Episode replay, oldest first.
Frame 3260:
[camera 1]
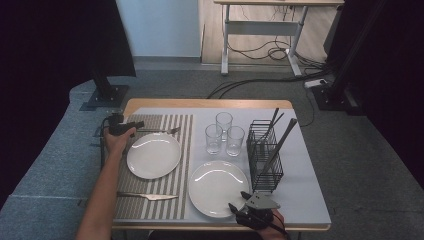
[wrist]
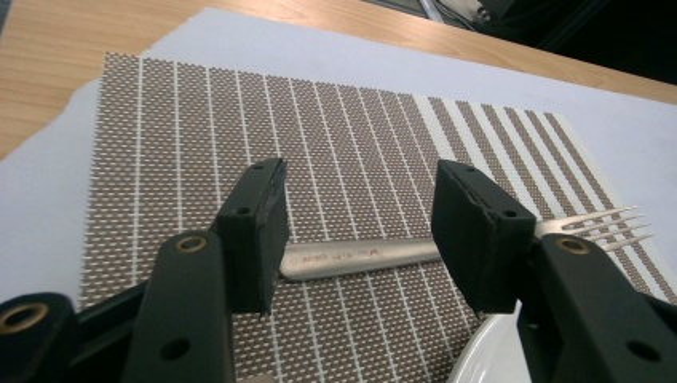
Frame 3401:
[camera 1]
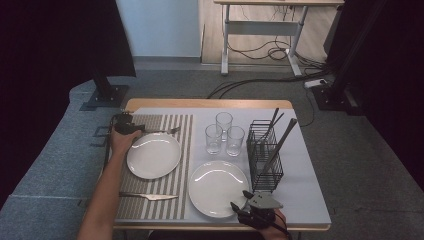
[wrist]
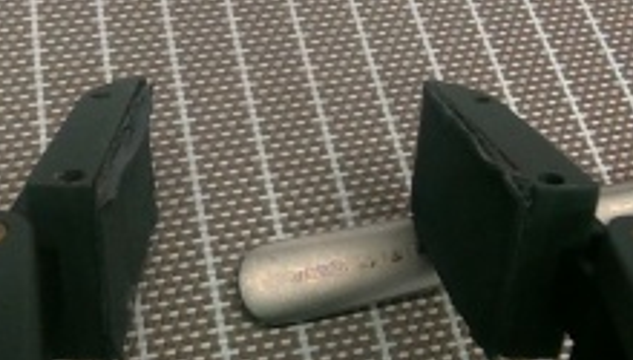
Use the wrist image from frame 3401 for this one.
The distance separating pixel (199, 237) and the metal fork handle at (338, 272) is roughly 0.024 metres.
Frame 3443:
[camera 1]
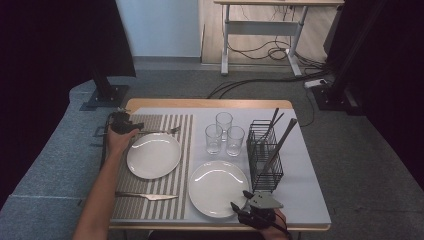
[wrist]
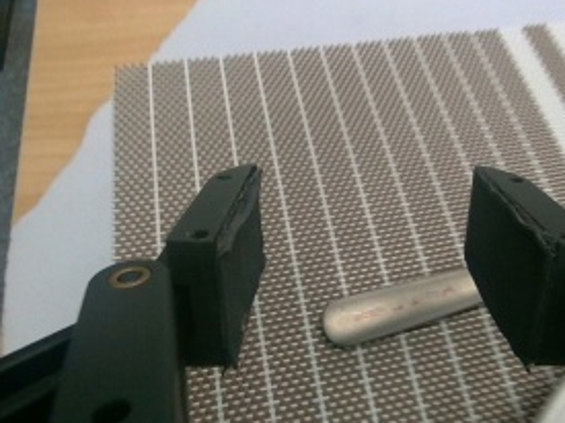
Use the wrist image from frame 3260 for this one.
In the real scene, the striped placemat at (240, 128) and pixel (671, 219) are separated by 0.306 metres, point to point.
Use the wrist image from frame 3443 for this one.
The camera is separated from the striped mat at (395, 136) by 0.152 metres.
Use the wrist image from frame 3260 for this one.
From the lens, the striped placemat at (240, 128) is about 0.143 metres away.
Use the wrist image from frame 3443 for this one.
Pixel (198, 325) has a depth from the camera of 0.077 metres.
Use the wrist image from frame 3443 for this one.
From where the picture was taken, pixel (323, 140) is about 0.152 metres away.
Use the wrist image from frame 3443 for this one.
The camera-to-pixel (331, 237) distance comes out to 0.137 metres.
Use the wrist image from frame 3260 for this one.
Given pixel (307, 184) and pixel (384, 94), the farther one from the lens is pixel (384, 94).
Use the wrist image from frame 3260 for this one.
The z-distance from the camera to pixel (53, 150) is 0.110 metres.
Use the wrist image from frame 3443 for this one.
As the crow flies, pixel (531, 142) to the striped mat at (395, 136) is 0.049 metres.
